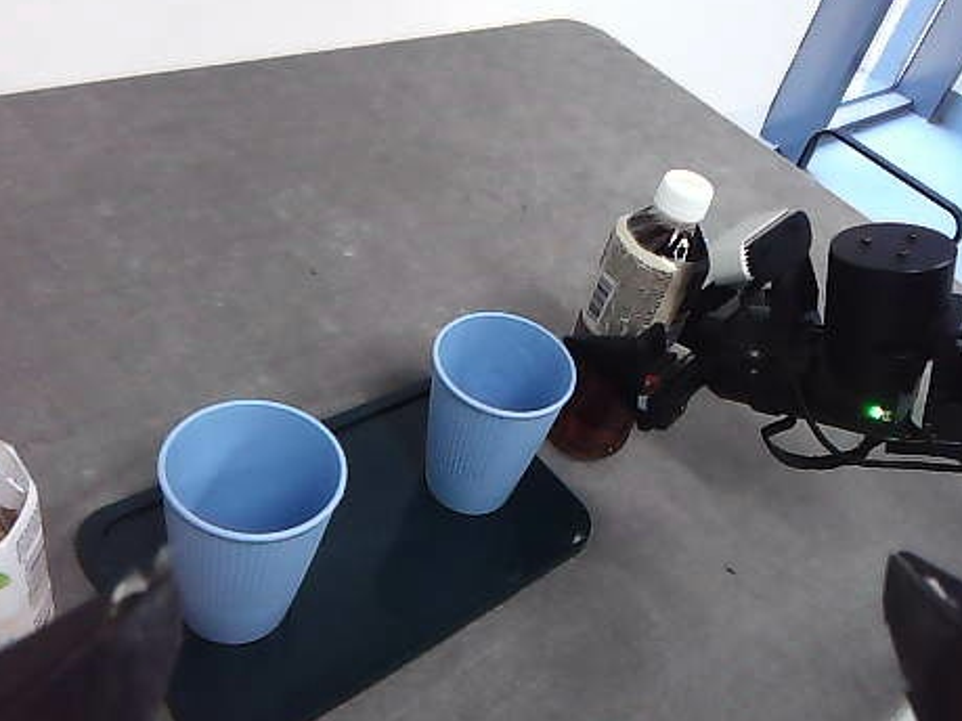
The gap from the gripper tips to the bottle at (x=657, y=263) is around 427 mm.
